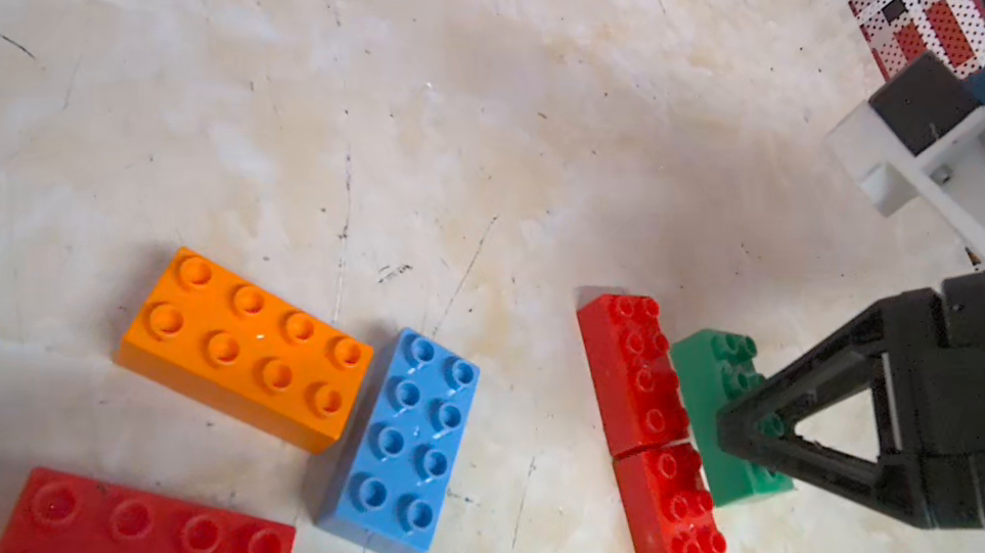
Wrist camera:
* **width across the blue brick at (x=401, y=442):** 33 mm
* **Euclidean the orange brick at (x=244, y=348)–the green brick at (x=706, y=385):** 177 mm
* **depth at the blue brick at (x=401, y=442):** 212 mm
